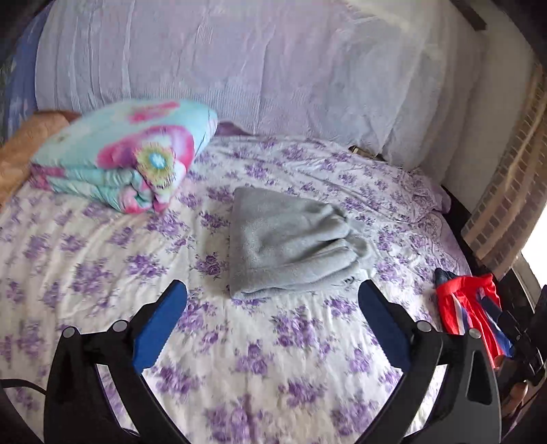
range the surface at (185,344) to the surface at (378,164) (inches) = 31
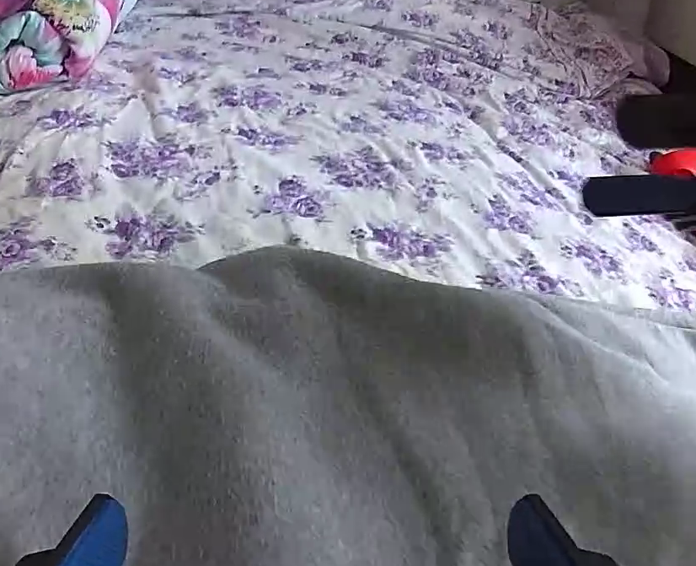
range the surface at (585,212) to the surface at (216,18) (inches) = 24
